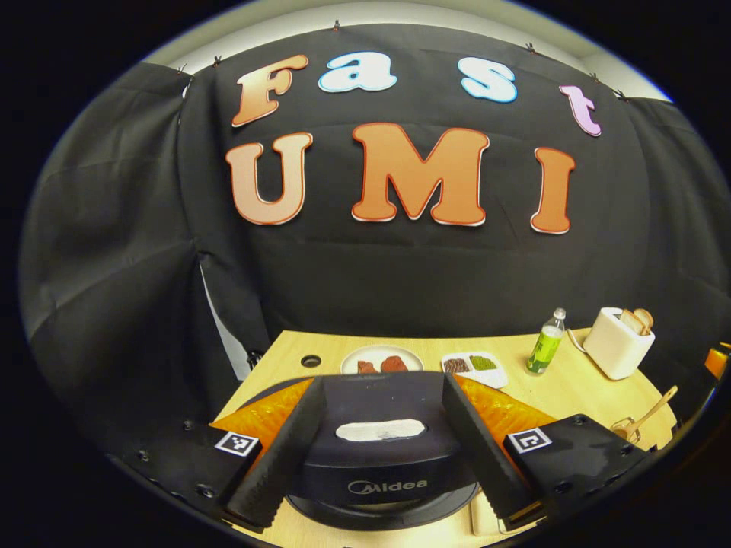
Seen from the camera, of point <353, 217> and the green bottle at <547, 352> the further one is point <353, 217>.
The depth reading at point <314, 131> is 57.9 centimeters.
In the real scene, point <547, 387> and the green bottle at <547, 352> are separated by 10.7 centimeters, point to point.
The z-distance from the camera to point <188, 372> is 68.9 centimeters.
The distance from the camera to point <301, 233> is 71.1 centimeters.
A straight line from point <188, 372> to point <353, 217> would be 90.2 centimeters long.
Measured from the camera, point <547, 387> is 41.3 centimeters away.
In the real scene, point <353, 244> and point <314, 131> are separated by 40.6 centimeters, point to point.
